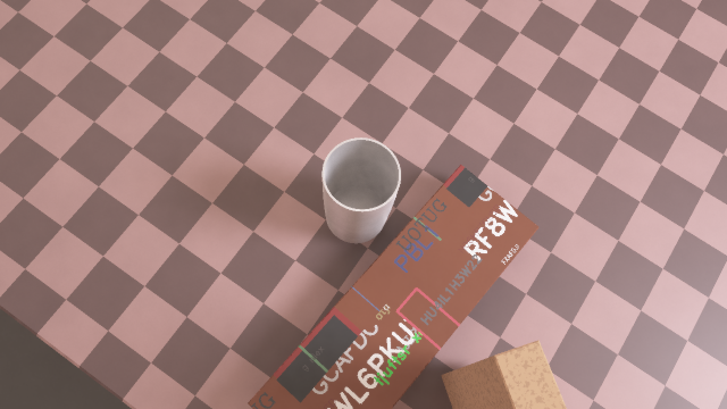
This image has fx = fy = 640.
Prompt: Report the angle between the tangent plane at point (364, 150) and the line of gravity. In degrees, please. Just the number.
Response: 1

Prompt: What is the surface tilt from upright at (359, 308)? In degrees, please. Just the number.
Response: 90

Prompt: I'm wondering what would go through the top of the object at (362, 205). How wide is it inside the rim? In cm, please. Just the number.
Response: 4.8

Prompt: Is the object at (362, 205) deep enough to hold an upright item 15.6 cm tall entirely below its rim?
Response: no

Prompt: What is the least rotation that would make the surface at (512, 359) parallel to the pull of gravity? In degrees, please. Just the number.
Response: 90

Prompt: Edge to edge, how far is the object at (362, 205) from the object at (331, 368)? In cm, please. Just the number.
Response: 1.3

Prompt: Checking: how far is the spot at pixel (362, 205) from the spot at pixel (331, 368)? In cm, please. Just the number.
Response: 12.7

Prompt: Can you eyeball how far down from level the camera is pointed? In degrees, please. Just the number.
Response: 71

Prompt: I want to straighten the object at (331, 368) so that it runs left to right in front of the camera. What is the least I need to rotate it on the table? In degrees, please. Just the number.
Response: 49

